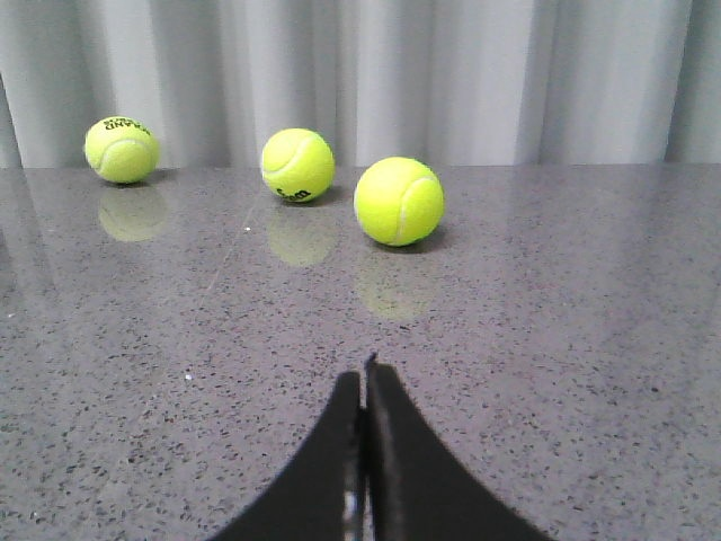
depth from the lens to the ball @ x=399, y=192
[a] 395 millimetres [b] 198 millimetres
a

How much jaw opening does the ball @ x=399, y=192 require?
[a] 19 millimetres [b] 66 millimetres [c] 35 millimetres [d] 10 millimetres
b

